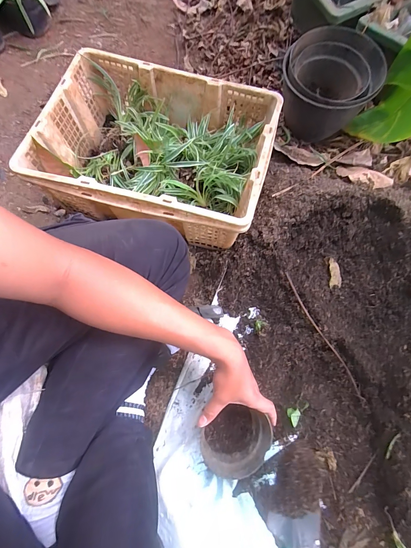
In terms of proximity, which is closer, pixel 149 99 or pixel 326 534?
pixel 326 534

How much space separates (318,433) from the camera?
0.523 metres

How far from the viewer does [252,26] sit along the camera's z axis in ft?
2.792

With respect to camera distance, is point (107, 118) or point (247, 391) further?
point (107, 118)

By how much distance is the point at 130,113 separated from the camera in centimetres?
68.6

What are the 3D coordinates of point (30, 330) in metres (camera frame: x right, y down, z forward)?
(-0.233, 0.075, 0.363)

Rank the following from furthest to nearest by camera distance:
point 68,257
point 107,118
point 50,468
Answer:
point 107,118 > point 50,468 > point 68,257

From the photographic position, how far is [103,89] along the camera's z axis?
2.222 feet

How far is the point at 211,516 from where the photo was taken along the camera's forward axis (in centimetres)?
48.6

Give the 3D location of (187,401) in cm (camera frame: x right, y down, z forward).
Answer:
(-3.6, 26.0, 55.7)

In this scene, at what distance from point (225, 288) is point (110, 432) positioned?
354mm

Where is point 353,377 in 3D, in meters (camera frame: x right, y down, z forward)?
(0.296, 0.208, 0.547)

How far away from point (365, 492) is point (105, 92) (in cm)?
104.3

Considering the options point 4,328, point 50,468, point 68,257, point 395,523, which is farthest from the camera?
point 395,523

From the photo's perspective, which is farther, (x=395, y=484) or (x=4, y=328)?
(x=395, y=484)

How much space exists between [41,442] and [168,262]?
31.2 cm

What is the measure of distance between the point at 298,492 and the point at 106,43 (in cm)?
124.9

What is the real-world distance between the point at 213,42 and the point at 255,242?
72.5 centimetres

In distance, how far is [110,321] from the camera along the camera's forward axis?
350mm

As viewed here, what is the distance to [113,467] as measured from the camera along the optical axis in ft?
1.320

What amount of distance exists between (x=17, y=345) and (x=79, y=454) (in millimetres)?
193

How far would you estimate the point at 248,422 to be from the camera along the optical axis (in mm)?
517

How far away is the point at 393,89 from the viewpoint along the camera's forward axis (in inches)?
28.18
